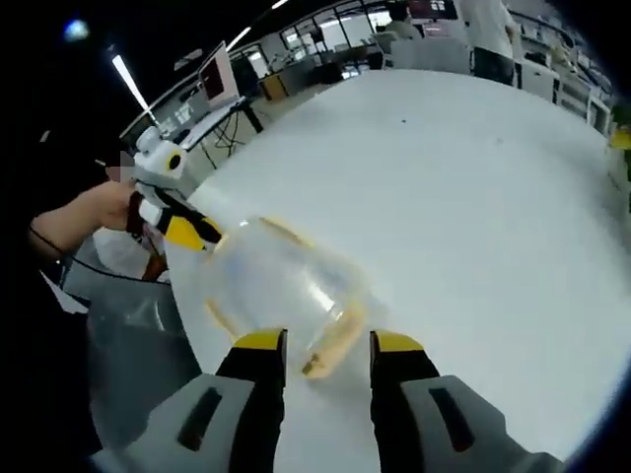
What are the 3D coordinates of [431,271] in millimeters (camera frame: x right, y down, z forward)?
(116, 34, 201)

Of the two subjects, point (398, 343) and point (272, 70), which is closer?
point (398, 343)

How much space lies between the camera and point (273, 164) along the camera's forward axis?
464mm

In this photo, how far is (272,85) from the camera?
3835 mm

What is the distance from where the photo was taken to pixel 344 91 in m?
0.672

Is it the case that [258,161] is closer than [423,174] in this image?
No

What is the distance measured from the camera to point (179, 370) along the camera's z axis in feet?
0.792

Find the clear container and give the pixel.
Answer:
(282, 285)

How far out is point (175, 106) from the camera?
3.192 metres

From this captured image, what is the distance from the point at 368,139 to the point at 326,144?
95 millimetres

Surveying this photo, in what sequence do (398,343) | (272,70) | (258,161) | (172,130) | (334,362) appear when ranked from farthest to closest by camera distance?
1. (272,70)
2. (172,130)
3. (258,161)
4. (334,362)
5. (398,343)

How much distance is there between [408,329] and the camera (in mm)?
177

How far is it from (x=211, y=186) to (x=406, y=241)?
0.559 meters

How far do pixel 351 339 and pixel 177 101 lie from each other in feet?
18.408

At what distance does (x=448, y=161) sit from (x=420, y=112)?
0.213 metres

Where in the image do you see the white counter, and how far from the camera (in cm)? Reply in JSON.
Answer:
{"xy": [473, 197], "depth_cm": 22.7}

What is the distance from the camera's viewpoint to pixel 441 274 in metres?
0.195

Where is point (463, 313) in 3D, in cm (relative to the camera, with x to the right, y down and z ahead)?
(13.8, 7.3, 16.2)

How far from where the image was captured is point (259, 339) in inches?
3.58
